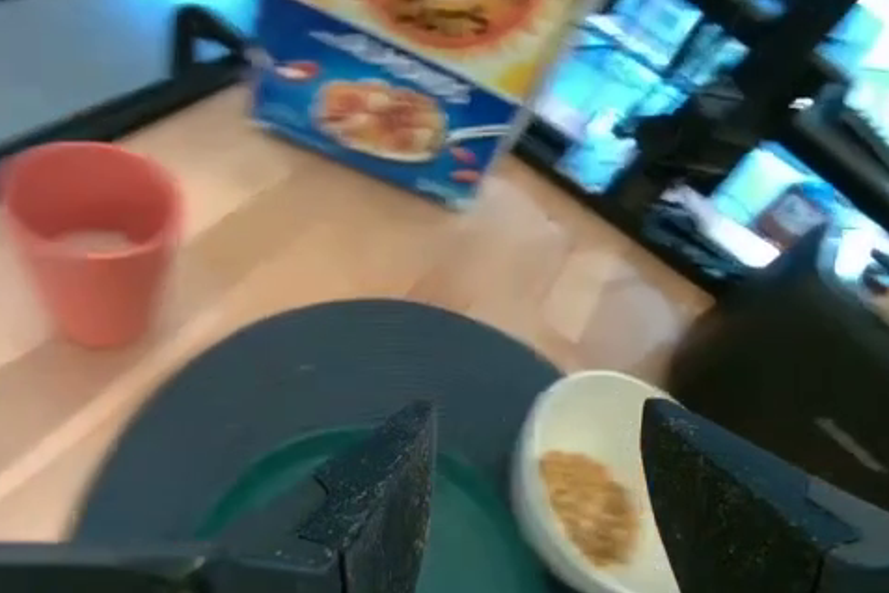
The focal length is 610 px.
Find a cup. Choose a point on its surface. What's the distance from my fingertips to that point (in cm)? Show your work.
Where the fingertips would meet: pixel (536, 422), depth ≈ 11.0 cm
Cup: pixel (88, 200), depth ≈ 33.1 cm
Ahead = object depth - fingertip depth = 33.1 - 11.0 = 22.1 cm
Right of the fingertips ≈ -22.8 cm
Down from the fingertips ≈ -8.3 cm
Total distance = sqrt(ahead^2 + right^2 + down^2) = sqrt(22.1^2 + (-22.8)^2 + (-8.3)^2) = 32.8 cm
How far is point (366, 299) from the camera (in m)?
0.47
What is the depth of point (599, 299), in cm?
58.8
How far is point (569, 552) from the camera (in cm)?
34.7
